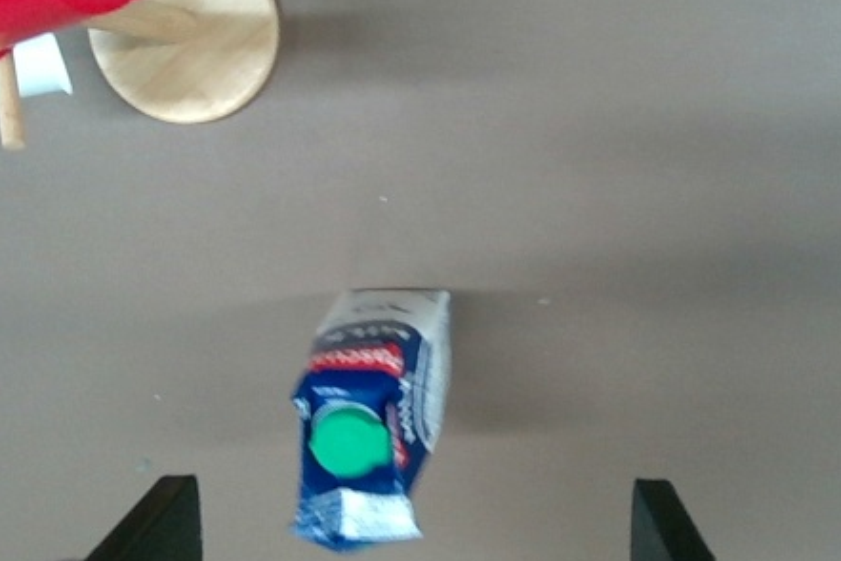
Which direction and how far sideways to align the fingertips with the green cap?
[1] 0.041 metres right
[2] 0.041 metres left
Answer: [2]
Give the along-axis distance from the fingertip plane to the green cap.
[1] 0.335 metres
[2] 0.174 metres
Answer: [2]
